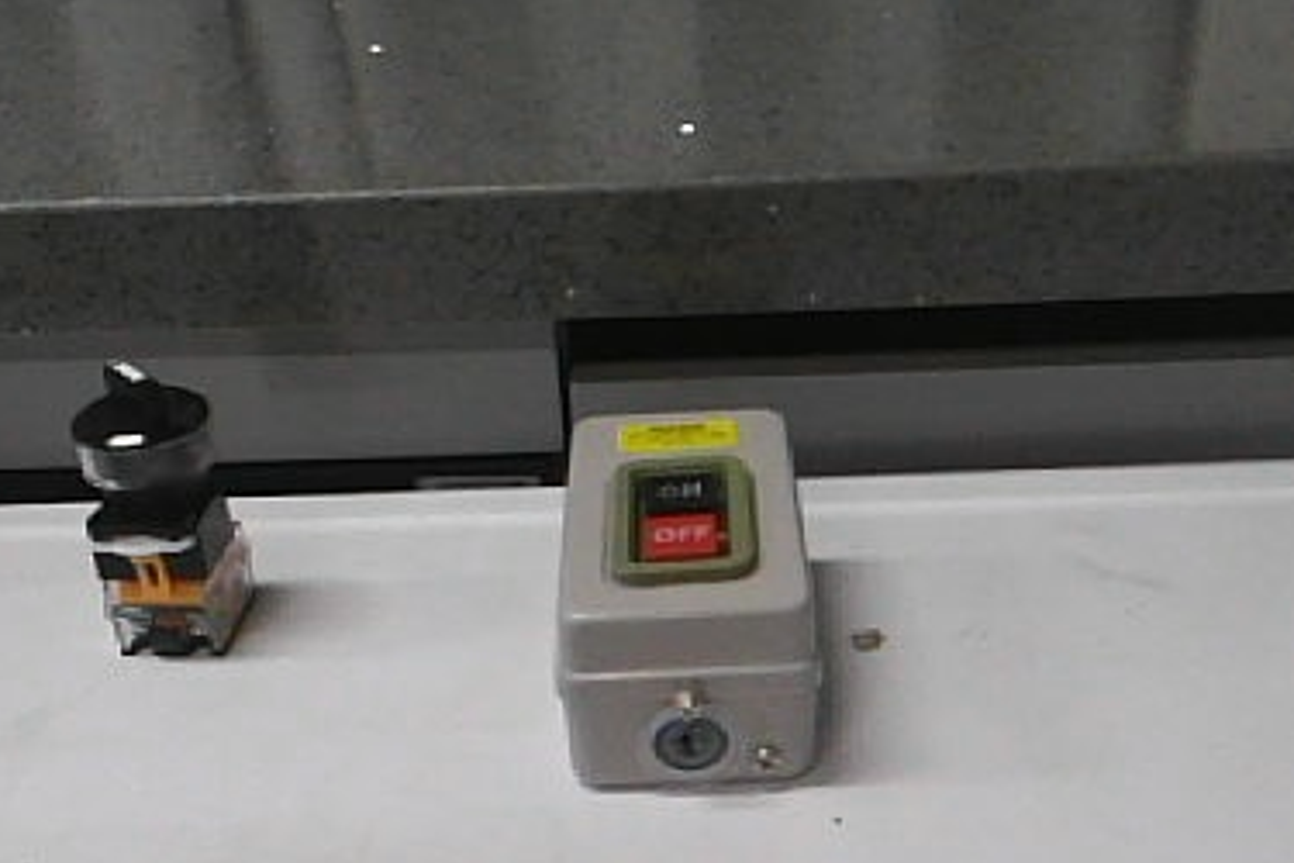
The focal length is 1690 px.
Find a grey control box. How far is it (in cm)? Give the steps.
Pixel: (684, 581)
Opposite edges: (560, 605), (812, 594)
Span in the image = √((812 - 560)² + (605 - 594)²) = 252 px
Real span ≈ 5.5 cm
Depth = focal length × real span / span in the image = 1690 × 5.5 / 252 = 36.9 cm
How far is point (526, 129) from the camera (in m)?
0.515
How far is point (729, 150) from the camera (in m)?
0.487
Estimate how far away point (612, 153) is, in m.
0.491
